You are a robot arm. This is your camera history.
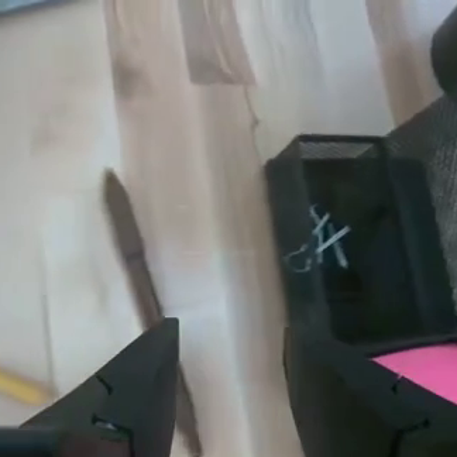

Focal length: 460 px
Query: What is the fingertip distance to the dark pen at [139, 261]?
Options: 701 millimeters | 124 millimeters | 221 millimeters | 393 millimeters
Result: 124 millimeters
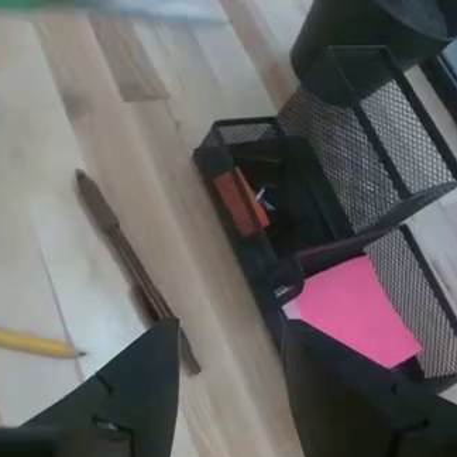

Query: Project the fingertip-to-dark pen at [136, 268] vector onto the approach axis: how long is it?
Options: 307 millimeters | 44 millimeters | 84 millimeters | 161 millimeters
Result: 161 millimeters
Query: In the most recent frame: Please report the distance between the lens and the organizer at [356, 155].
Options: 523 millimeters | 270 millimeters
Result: 270 millimeters
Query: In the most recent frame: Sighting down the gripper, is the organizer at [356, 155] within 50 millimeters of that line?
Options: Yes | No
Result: No
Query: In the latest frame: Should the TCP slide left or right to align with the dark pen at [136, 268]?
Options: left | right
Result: left
